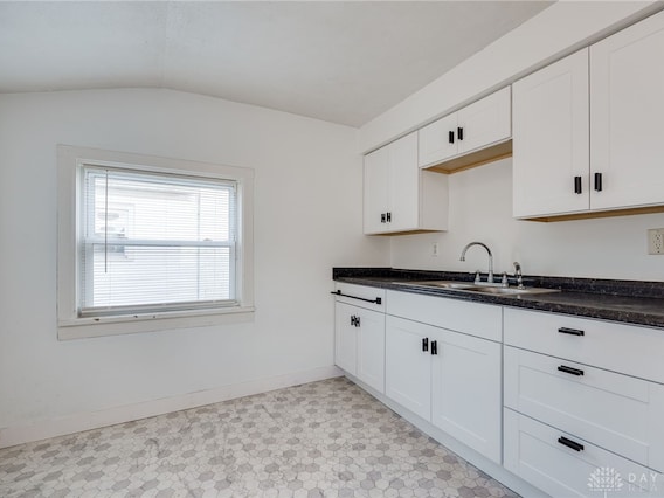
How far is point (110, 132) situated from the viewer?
2356 mm

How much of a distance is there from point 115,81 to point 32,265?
128 cm

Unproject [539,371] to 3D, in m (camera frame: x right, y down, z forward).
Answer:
(0.89, 0.52, 1.41)

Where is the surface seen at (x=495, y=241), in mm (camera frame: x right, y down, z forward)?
(1167, -54, 2372)

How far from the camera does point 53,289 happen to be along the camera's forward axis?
2.20 m

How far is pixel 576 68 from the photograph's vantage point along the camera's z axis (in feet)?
5.19

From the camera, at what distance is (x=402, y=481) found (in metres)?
1.67

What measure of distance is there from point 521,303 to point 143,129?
2633 millimetres

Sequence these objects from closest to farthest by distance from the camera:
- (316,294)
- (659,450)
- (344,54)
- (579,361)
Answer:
(659,450), (579,361), (344,54), (316,294)

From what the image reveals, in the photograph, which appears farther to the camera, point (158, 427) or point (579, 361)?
point (158, 427)

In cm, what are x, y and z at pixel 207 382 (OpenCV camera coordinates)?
(-95, 103, 264)

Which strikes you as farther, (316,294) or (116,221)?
(316,294)

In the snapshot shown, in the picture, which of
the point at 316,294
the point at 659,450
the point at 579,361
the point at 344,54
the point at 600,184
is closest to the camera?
the point at 659,450

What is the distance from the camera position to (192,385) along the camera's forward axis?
8.47ft

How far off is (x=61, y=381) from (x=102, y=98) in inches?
73.7

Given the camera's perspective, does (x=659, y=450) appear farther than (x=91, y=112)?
No

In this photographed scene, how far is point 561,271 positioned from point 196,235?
2530mm

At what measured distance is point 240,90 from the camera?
8.39ft

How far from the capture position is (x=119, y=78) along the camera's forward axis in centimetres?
224

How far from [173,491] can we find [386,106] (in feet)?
9.45

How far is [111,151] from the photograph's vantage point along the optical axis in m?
2.35

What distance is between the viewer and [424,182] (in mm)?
2628

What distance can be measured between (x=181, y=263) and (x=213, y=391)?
101 centimetres
